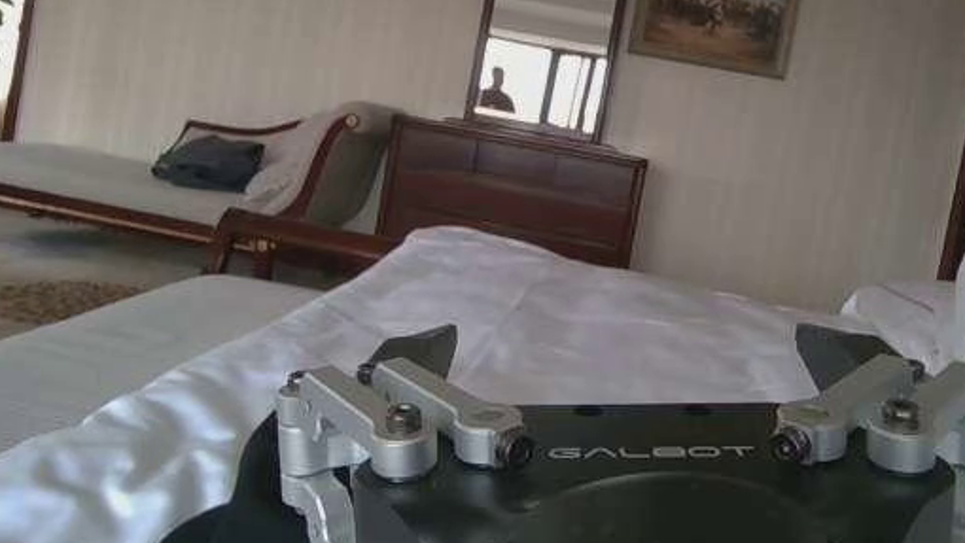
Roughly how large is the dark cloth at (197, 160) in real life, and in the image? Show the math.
Actual span ≈ 41.4 cm
Opposite edges: (161, 155), (257, 169)
Span in pixels = √((257 - 161)² + (169 - 155)²) = 97 px
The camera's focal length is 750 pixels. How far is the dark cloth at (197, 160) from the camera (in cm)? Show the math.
Depth = focal length × actual span / span in pixels = 750 × 41.4 / 97 = 320.1 cm
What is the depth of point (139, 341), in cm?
123.7
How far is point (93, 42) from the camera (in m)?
3.814
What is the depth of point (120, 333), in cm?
125.0
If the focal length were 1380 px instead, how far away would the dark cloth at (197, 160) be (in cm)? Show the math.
Depth = focal length × actual span / span in pixels = 1380 × 41.4 / 97 = 589.0 cm
